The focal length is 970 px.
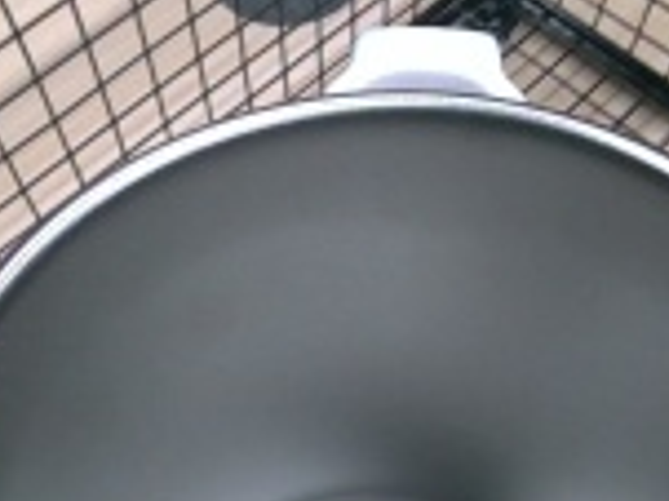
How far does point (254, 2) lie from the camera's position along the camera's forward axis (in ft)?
1.001

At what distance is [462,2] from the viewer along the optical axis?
29.8 centimetres

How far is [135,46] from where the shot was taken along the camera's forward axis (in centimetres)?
29.9

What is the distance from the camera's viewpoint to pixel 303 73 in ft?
0.953

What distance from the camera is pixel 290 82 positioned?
11.40 inches

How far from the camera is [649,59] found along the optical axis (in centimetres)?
29.2

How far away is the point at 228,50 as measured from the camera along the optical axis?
0.296m

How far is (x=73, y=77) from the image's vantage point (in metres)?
0.291

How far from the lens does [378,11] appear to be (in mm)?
301
